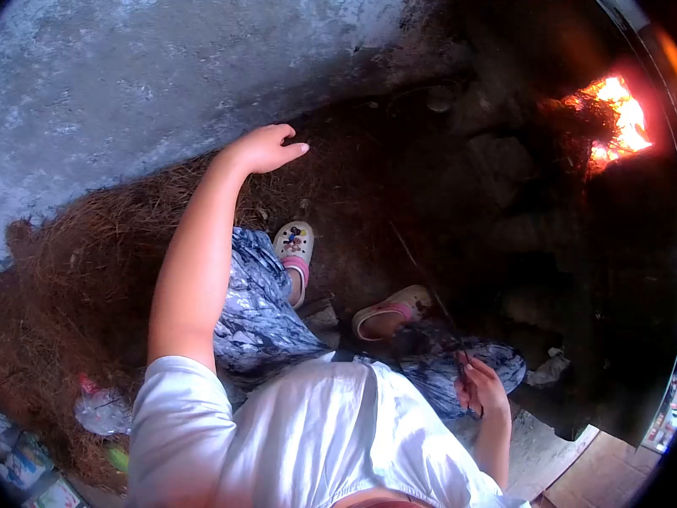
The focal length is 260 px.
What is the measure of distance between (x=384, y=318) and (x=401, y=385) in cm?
40.6

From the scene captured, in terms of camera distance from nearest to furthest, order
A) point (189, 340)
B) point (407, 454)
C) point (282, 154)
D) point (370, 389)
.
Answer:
point (407, 454) → point (189, 340) → point (370, 389) → point (282, 154)

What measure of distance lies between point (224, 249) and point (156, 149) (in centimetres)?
57.4

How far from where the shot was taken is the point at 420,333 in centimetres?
59.7

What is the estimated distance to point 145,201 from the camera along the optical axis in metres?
0.61

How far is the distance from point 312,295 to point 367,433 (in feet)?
1.96

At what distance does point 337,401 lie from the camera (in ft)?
0.76

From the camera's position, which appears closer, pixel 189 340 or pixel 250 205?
pixel 189 340

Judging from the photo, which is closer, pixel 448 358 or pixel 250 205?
pixel 448 358

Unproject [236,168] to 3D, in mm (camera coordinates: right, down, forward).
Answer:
(-110, -93, 256)

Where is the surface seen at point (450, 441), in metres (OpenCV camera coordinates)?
(0.138, 0.225, 0.229)

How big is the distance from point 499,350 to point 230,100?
0.87m

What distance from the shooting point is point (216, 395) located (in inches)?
7.86

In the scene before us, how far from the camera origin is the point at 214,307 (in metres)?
0.26

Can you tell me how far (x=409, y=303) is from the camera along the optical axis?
2.381 ft

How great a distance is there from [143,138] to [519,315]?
4.257 ft

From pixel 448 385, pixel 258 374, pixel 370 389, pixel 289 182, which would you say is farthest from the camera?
pixel 289 182

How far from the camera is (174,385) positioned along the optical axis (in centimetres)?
17.5

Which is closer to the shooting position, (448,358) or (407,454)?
(407,454)

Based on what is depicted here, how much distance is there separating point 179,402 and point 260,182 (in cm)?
69.1

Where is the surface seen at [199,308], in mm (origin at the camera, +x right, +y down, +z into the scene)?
(-145, 58, 240)

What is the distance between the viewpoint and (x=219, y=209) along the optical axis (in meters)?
0.25

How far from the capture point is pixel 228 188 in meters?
0.25
